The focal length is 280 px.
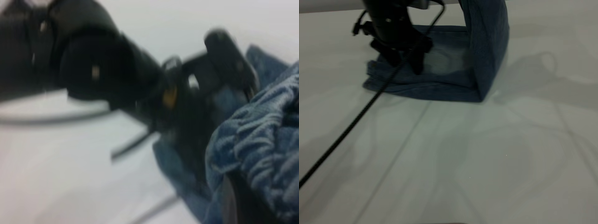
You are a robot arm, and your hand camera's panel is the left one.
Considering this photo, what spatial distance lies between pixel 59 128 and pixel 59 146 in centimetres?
4.3

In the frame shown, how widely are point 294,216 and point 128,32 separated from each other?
1.840ft

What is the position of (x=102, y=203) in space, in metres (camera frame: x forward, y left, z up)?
(0.449, 0.070, -0.140)

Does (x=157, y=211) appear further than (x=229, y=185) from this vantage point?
Yes

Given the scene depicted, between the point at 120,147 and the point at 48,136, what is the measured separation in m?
0.186

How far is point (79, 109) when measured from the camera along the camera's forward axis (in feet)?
1.880

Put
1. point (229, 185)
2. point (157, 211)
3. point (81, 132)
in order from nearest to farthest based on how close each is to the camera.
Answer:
point (229, 185)
point (157, 211)
point (81, 132)

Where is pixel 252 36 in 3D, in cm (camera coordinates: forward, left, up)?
(44.7, -16.5, 12.1)

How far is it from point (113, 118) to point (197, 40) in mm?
205

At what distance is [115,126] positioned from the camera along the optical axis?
1.669 ft

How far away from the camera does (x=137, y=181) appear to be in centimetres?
43.5

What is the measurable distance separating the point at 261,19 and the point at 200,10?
11.9 cm

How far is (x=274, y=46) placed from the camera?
42.0 cm

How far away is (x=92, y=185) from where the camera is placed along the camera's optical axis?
47.6 cm

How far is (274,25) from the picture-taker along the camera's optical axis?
17.16 inches

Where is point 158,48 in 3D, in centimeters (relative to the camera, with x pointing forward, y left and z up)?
(54.4, -2.2, 12.7)

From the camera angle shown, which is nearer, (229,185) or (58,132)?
(229,185)

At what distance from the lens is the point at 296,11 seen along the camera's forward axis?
1.402 feet

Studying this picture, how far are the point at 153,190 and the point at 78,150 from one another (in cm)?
18.3

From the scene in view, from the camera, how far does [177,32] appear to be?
537 millimetres

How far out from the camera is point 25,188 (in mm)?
545

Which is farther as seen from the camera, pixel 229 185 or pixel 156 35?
pixel 156 35

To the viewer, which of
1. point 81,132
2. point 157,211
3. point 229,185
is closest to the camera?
point 229,185
